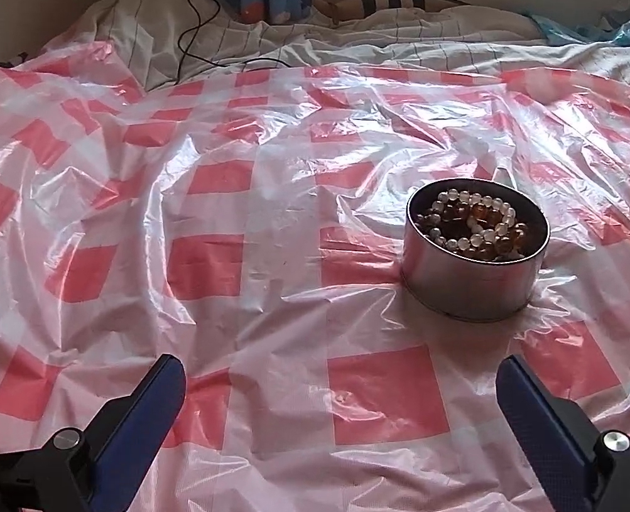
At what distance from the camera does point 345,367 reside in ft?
0.675

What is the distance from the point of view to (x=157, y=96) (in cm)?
57.9

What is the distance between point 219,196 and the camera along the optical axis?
0.319 m

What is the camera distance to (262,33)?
0.744 m

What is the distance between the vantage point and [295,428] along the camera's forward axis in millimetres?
180

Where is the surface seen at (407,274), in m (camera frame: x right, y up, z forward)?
(0.060, -0.012, 0.250)

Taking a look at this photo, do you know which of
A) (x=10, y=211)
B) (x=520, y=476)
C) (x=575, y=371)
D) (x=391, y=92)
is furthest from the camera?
(x=391, y=92)

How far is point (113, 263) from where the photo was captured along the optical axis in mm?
270

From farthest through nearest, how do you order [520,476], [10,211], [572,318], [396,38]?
[396,38], [10,211], [572,318], [520,476]

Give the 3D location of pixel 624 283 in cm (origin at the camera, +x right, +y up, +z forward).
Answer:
(22.3, -2.1, 21.5)

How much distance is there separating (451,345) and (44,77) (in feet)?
1.812

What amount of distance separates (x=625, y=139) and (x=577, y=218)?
32.2 cm

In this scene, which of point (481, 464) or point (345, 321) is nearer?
point (481, 464)

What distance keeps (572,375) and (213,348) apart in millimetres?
215

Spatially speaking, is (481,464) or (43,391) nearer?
(481,464)

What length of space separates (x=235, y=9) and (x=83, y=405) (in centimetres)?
89.2

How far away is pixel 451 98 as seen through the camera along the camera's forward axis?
1.684 ft

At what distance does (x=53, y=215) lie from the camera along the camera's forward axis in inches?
10.84

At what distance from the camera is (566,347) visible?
194mm

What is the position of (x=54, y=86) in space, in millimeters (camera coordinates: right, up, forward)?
(-343, 217, 384)

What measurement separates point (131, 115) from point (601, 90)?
814 millimetres

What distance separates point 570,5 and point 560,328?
4.290 feet

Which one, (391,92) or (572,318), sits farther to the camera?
(391,92)
